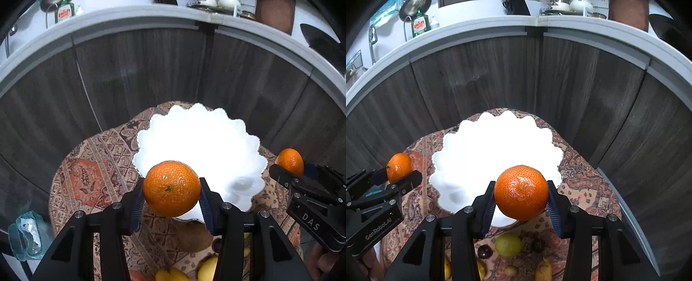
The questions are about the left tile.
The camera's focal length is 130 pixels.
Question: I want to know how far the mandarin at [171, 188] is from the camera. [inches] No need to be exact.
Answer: 3 in.

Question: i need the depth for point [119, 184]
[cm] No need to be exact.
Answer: 27 cm.

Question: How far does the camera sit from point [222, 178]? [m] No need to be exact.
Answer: 0.28 m.

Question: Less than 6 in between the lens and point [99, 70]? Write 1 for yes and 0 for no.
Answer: 0

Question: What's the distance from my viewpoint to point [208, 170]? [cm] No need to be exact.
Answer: 30 cm.

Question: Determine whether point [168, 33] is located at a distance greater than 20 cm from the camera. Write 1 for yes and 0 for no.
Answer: 1

